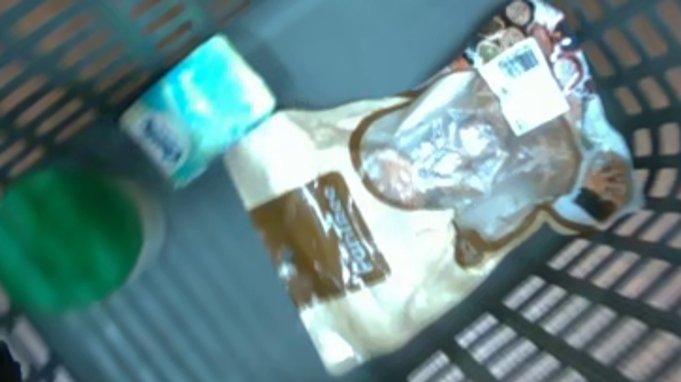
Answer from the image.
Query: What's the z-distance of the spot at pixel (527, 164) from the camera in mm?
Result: 362
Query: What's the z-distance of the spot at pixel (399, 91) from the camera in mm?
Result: 383
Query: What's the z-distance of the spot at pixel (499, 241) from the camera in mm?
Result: 374
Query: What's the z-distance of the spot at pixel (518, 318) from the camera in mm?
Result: 338
